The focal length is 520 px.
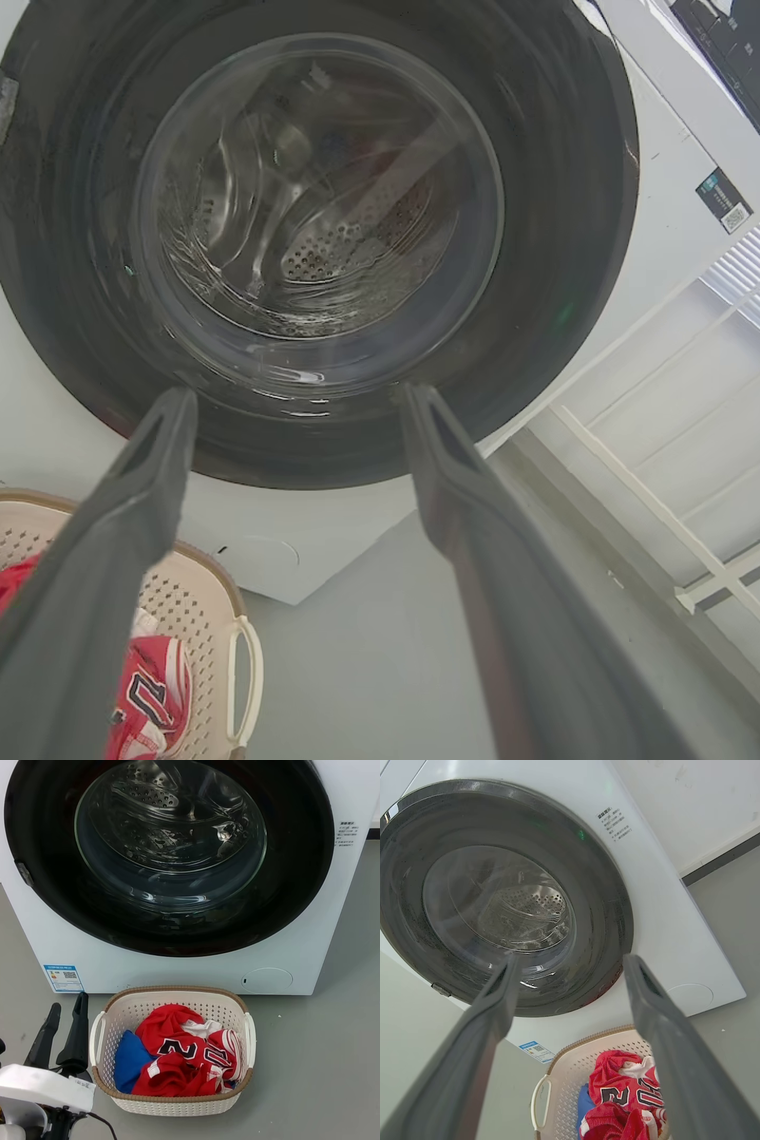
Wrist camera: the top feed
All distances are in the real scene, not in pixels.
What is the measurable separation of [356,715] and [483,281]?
0.618m

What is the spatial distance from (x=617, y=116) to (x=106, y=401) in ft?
1.512

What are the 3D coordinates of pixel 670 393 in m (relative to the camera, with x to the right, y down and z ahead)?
(1.202, 0.055, 2.280)

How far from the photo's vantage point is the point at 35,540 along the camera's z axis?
1.549 feet

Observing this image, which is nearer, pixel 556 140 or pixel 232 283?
pixel 556 140

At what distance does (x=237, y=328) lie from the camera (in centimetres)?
50.3

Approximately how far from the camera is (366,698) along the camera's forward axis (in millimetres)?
746

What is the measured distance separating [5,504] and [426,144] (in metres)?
0.480

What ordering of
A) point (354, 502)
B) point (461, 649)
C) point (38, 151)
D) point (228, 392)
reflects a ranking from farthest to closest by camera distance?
point (461, 649), point (354, 502), point (228, 392), point (38, 151)

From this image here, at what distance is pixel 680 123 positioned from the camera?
42.8 cm

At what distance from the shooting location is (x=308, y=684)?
69.4 centimetres

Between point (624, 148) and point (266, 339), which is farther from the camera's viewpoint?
point (266, 339)

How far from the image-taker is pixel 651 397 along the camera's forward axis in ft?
7.538

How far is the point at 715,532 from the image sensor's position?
2.384 m

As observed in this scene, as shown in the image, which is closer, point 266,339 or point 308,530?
point 266,339

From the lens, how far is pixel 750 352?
2187 mm

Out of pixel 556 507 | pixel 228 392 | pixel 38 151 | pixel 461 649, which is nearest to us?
pixel 38 151

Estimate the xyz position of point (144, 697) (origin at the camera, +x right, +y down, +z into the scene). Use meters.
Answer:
(-0.216, 0.292, 0.451)

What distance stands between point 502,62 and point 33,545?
0.581 metres

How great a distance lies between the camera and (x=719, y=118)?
435mm

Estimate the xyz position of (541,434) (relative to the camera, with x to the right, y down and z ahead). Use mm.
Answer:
(699, 240, 2362)

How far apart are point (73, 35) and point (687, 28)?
1.420ft

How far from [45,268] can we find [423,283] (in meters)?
0.325
